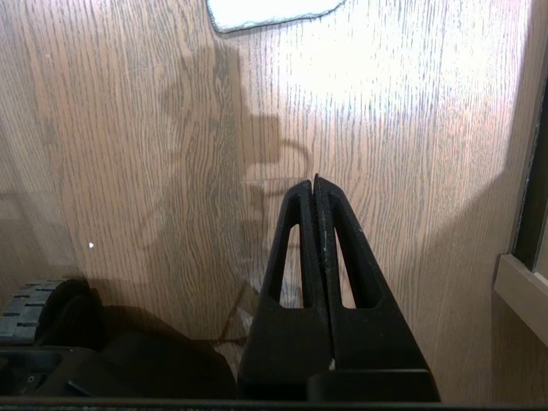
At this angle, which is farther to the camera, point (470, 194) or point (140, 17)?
point (470, 194)

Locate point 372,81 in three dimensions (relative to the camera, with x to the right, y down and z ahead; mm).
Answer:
(118, -150, 438)

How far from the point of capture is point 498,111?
448 millimetres

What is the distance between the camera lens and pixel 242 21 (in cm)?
39.8

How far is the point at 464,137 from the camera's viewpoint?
459 millimetres

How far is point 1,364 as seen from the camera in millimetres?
352

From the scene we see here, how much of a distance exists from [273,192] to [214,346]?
0.892 feet

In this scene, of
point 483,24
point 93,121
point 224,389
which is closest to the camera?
point 483,24

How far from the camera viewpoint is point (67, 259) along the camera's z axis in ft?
1.744

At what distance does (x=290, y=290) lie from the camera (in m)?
0.536

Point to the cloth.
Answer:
(271, 11)

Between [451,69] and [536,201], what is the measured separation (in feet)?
0.658

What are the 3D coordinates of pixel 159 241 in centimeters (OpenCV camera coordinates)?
(-16.2, 4.9, 51.7)

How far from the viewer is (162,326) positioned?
0.566 m

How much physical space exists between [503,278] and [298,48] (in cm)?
42.1

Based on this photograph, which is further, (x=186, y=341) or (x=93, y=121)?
(x=186, y=341)

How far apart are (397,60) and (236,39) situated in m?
0.192

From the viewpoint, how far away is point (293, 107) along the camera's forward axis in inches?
17.72
